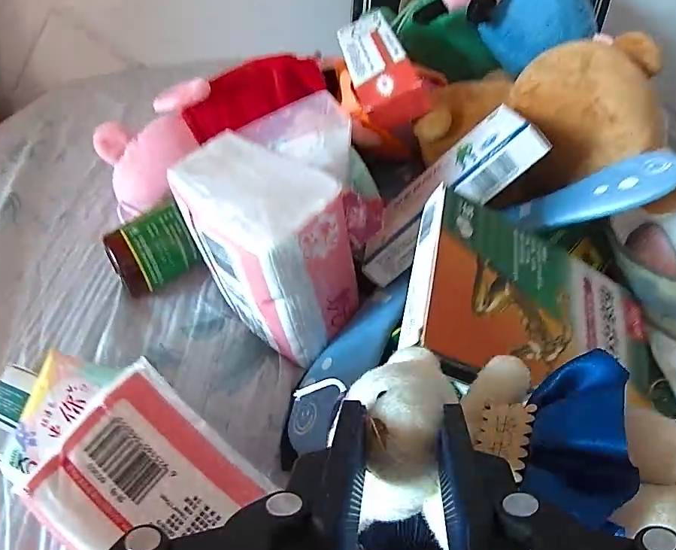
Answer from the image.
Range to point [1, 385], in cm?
24.4 cm.

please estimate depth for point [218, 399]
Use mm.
284 mm.

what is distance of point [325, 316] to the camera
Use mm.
261 mm.

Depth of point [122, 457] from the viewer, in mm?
167 mm.

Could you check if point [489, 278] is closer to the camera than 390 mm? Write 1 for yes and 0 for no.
1

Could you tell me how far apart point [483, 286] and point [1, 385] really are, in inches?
11.9 in.

